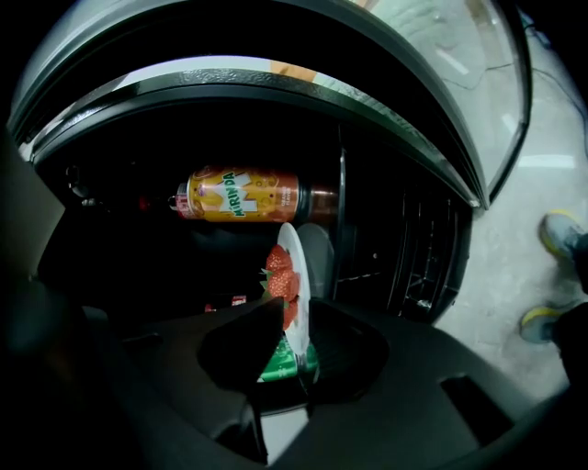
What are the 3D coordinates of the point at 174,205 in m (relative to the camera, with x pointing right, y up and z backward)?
(-0.178, 0.041, -0.165)

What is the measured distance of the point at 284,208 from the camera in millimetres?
139

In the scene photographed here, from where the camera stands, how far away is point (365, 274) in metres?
0.480

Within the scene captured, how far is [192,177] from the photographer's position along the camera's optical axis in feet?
0.364

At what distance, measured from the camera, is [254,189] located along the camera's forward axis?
124mm

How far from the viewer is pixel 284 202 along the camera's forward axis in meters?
0.136

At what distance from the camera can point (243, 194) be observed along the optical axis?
122mm

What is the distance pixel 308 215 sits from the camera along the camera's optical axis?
145 mm

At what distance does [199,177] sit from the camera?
11.1 cm

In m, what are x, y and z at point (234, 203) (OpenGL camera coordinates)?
(-0.056, 0.028, -0.123)

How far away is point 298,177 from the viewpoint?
13.8cm
